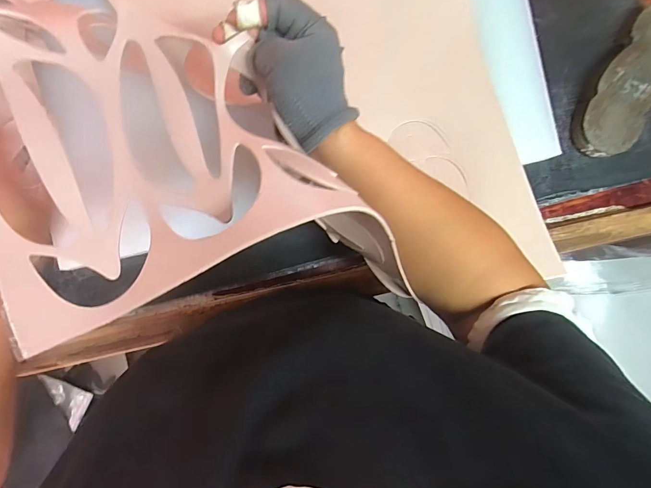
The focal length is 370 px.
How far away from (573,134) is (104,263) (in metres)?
0.552

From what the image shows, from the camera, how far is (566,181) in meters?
0.513

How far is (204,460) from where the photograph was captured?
6.71 inches

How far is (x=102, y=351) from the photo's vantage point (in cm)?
38.5

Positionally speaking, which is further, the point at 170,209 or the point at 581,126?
the point at 581,126

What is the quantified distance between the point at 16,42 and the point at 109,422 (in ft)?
0.746

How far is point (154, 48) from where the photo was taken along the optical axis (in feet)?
0.782

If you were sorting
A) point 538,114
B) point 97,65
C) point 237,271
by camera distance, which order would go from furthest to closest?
point 538,114, point 237,271, point 97,65

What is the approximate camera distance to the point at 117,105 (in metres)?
0.225

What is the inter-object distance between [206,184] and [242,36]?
0.384 ft

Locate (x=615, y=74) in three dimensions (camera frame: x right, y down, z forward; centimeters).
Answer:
(35.3, -20.9, 49.7)

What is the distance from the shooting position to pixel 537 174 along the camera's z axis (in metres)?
0.512

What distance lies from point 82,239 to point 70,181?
0.119 ft

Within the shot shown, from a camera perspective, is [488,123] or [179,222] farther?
[488,123]

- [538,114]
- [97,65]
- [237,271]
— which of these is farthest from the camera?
[538,114]

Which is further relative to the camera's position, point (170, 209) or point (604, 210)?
point (604, 210)

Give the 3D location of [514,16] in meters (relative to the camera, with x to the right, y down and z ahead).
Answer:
(0.224, -0.275, 0.475)

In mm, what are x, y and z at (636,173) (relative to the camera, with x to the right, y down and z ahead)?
(404, -93, 529)

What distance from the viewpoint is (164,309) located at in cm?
41.0

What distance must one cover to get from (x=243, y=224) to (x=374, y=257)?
123 mm

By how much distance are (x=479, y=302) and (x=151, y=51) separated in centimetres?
29.3

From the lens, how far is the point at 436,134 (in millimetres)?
446

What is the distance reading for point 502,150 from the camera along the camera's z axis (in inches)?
17.53
